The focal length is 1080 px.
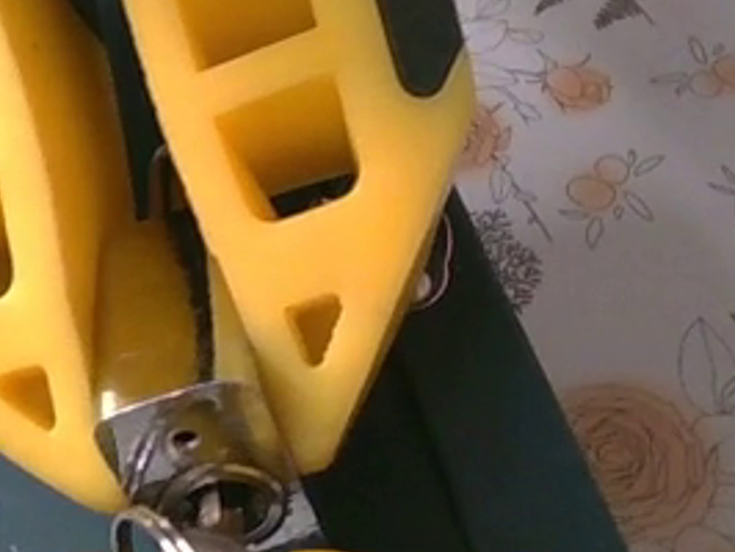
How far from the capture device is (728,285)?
29.2 cm

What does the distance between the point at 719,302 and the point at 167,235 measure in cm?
21.0

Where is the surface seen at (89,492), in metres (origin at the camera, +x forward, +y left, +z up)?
(0.094, 0.024, -0.019)

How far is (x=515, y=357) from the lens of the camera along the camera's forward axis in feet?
0.42

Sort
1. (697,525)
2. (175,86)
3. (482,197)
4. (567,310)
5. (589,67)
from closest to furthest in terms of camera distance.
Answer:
(175,86) < (697,525) < (567,310) < (482,197) < (589,67)

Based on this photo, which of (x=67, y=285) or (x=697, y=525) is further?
(x=697, y=525)

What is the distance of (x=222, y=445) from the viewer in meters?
0.09

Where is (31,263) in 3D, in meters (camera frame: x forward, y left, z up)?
(0.088, 0.028, 0.001)

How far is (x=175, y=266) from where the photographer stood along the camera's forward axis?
4.14 inches

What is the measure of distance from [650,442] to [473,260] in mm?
152

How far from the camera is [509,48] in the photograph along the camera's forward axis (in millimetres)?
341

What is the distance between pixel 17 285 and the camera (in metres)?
0.09

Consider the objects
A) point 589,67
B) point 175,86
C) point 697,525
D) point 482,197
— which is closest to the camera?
point 175,86

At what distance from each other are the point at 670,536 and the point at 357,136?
7.69 inches

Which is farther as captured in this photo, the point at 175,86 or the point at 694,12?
the point at 694,12

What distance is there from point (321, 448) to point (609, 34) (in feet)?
0.89

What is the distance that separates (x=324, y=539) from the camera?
0.11 meters

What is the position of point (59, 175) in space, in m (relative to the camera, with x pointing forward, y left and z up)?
(0.091, 0.027, 0.009)

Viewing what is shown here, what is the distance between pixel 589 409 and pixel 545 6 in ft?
0.45

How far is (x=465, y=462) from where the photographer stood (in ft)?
0.40

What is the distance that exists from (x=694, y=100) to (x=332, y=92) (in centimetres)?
25.7

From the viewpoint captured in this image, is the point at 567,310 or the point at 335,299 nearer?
the point at 335,299

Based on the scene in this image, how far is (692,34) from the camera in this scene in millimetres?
339
